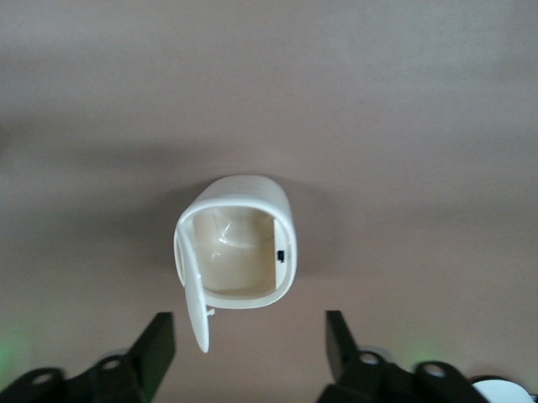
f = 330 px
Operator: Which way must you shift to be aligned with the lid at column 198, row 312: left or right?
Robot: left
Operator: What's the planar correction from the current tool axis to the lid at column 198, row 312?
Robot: left by 2.8 in / down by 3.5 in
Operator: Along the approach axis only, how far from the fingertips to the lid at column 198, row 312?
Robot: 7.2 in
